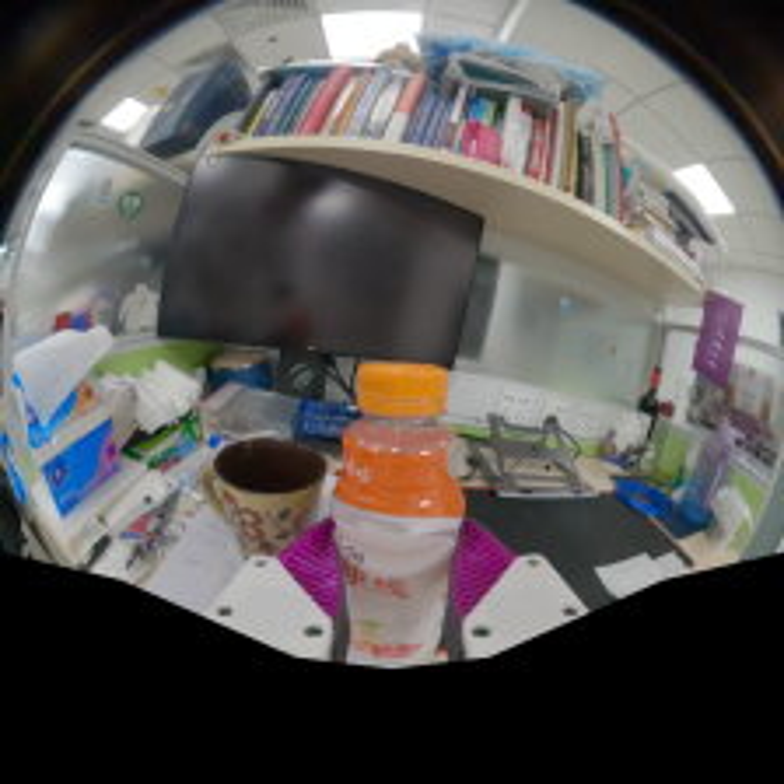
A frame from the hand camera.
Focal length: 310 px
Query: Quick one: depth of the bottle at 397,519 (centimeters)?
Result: approximately 9.8 centimeters
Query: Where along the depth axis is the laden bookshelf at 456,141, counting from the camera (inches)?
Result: approximately 14.8 inches
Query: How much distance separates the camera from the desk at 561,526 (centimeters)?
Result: approximately 37.3 centimeters
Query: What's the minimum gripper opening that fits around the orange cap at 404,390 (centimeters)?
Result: approximately 1.7 centimeters
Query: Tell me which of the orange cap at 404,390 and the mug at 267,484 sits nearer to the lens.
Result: the orange cap
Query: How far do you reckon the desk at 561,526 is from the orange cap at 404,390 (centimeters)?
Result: approximately 41.9 centimeters
